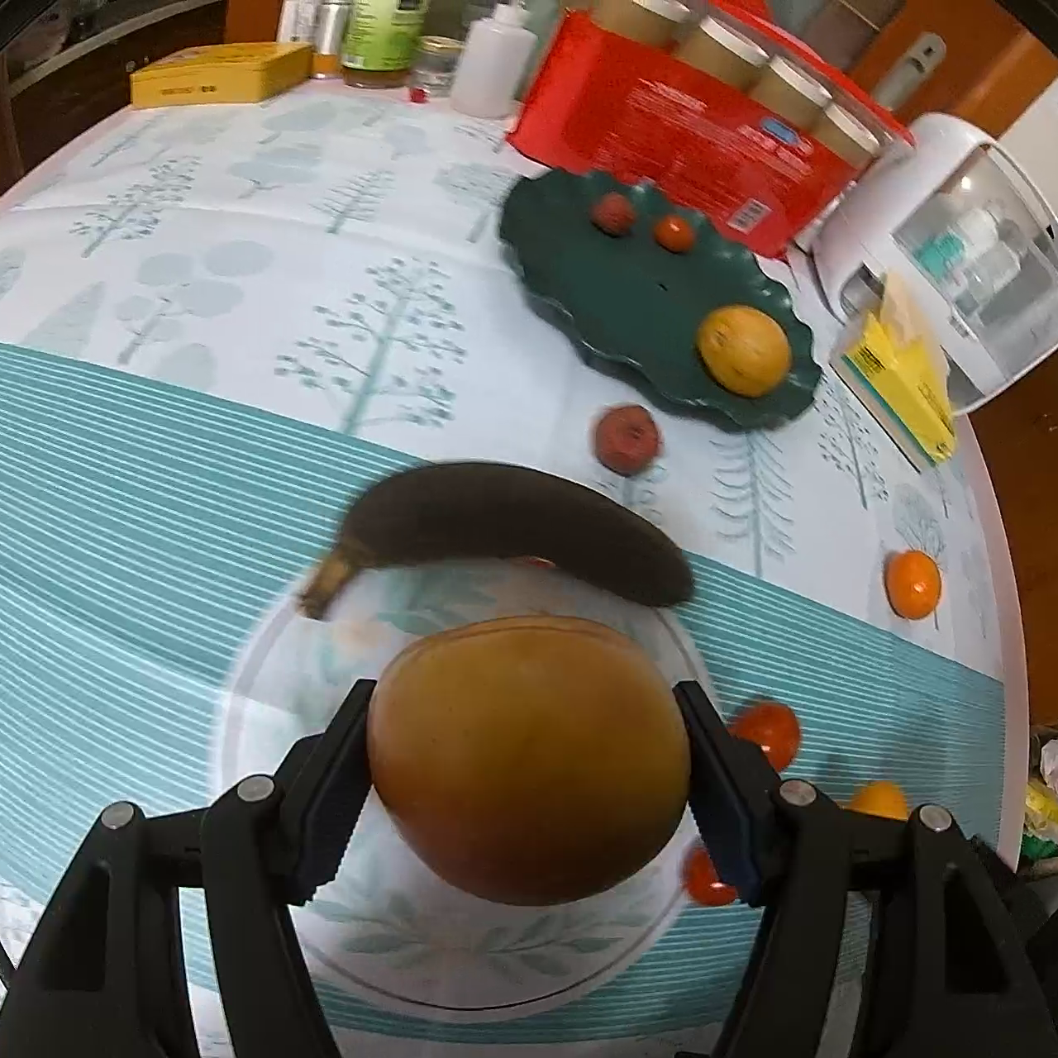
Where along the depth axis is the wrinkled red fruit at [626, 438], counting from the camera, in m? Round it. around 0.21 m
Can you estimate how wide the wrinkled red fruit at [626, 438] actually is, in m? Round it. around 0.03 m
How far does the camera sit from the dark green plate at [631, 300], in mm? around 278 mm
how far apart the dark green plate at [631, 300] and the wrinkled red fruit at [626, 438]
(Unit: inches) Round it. around 5 in
